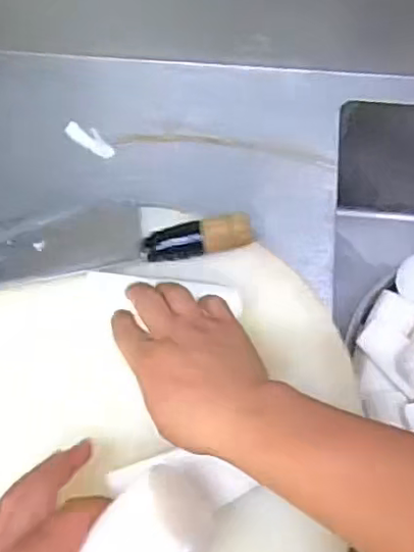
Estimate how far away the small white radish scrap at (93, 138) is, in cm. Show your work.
Edges: (67, 124), (115, 154)
Physical size ≈ 6.1 cm
Size in the image = sqrt((115 - 67)^2 + (154 - 124)^2) = 57 px
Focal length ≈ 620 px
Depth = focal length * physical size / size in the image = 620 * 6.1 / 57 = 66.4 cm
